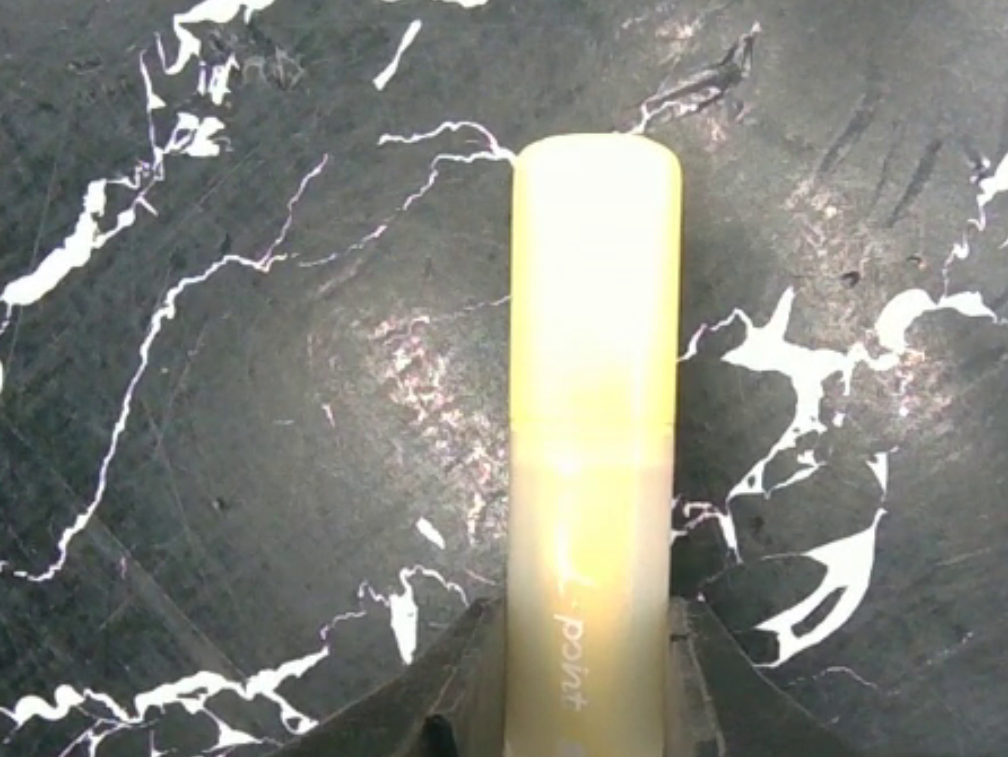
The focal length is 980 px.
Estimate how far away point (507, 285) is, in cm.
15.3
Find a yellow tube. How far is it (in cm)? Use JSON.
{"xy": [597, 179], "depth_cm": 13.0}
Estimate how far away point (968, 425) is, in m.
0.15
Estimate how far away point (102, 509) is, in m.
0.17
